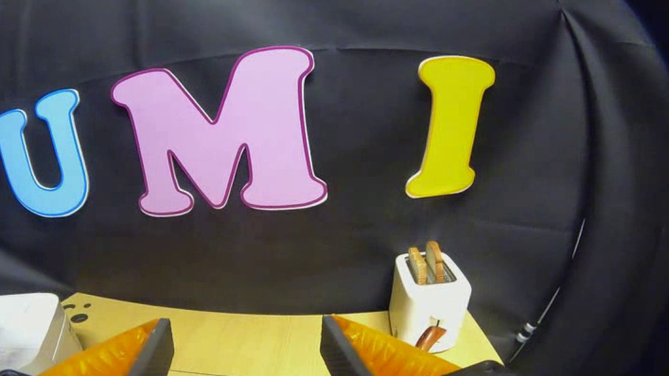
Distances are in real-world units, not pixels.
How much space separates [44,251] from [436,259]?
3.067 ft

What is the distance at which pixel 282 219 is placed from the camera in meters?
0.55

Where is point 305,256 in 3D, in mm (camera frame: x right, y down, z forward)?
(-54, 156, 595)

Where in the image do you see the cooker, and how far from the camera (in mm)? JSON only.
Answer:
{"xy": [0, 326], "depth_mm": 205}

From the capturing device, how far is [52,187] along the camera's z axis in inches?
17.43

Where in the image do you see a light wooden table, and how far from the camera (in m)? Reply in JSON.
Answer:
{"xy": [279, 335], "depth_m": 0.588}

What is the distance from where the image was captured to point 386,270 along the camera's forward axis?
2.092 ft

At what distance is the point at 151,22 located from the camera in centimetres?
38.9

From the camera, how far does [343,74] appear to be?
1.540 feet

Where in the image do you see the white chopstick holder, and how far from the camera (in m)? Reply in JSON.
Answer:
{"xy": [429, 298], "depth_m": 0.476}

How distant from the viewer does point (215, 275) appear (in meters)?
0.60

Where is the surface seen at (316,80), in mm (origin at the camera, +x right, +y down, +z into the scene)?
(-20, -196, 465)

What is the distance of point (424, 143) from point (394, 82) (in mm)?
131

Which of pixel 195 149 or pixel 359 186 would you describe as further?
pixel 359 186

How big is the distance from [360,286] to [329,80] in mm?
479

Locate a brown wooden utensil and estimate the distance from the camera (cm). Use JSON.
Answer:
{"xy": [431, 335], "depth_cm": 36.1}

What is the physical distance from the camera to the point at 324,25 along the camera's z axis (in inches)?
17.45

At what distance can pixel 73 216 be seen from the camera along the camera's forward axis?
478 mm

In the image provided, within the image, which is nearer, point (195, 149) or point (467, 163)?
point (195, 149)

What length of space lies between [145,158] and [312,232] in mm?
351

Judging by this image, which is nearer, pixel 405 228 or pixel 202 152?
pixel 202 152
